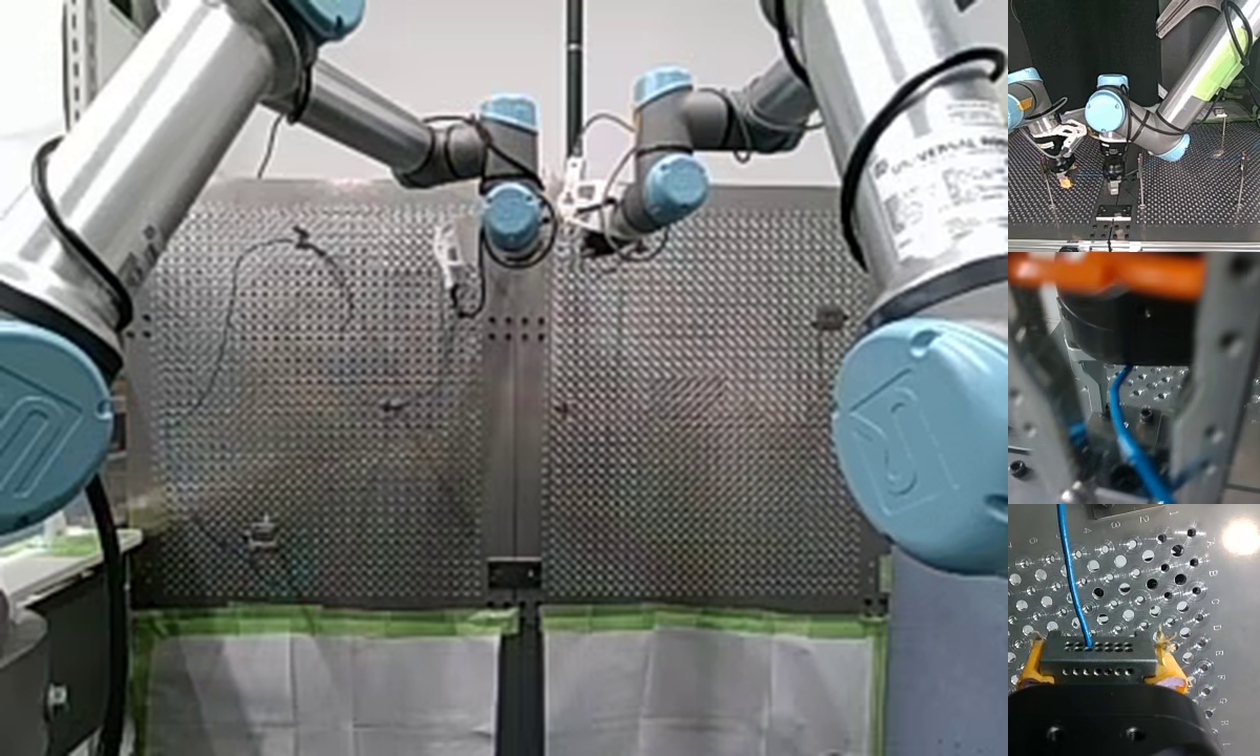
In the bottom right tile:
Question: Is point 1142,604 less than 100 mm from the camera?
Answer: No.

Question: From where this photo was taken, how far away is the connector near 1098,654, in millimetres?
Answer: Its depth is about 114 mm.

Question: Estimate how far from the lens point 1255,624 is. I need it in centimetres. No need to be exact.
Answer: Approximately 24 cm.

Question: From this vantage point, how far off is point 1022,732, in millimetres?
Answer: About 70 mm.

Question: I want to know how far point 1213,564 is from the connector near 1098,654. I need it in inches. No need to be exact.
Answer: About 6 in, straight-line.

